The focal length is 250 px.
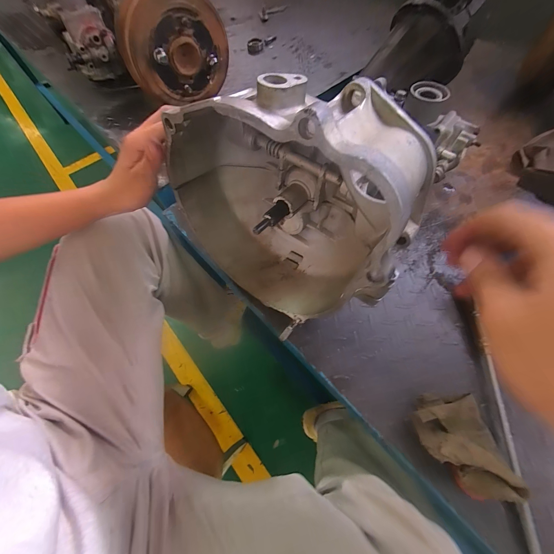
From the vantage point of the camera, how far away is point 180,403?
60.5cm

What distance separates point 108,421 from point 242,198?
40.5 cm

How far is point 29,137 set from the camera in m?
1.966

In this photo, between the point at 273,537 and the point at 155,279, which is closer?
the point at 273,537

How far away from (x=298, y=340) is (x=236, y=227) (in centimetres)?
20.7

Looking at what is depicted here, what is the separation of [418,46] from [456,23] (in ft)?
0.225

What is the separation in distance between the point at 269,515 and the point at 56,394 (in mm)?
346

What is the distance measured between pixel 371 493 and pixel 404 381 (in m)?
0.138

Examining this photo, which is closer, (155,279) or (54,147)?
(155,279)

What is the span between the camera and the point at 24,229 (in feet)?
1.077

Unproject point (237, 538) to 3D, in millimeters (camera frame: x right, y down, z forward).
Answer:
(-45, 296, 285)

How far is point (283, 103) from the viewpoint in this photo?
0.628 feet

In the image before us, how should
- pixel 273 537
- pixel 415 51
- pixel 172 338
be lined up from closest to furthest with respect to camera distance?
pixel 273 537 < pixel 415 51 < pixel 172 338

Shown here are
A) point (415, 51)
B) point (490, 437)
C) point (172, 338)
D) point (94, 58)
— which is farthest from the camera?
point (172, 338)

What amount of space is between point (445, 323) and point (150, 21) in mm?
758

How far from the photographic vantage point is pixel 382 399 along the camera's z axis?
1.114 feet

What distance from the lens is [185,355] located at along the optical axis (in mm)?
1037

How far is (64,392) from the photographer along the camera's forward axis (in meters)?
0.376

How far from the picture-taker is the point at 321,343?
0.372 meters

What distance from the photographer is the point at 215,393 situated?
98.0 centimetres

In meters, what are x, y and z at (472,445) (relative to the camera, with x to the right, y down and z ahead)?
(0.229, 0.198, 0.295)

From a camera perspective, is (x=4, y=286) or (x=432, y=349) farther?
(x=4, y=286)

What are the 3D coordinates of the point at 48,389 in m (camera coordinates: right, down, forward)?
(-0.342, 0.169, 0.376)
